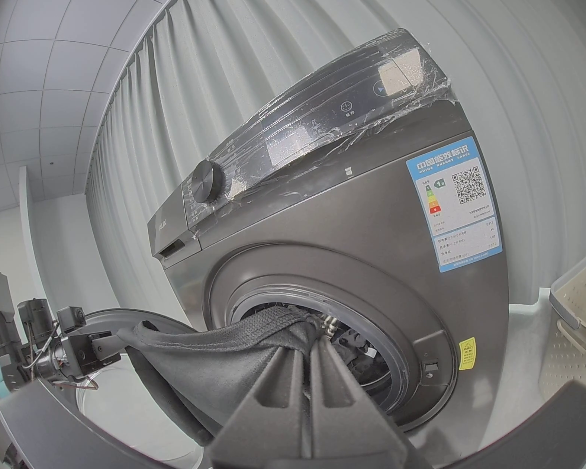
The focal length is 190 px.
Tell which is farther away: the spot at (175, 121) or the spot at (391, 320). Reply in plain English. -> The spot at (175, 121) sits farther back.
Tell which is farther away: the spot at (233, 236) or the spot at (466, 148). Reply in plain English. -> The spot at (233, 236) sits farther back.
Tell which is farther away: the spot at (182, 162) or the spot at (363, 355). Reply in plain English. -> The spot at (182, 162) sits farther back.
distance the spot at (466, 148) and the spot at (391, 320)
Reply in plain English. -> The distance is about 7.6 inches.
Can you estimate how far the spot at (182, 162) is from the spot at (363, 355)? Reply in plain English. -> Looks like 48.5 inches.
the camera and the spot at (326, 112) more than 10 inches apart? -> nope
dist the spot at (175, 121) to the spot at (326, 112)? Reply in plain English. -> Around 48.3 inches, point to point.
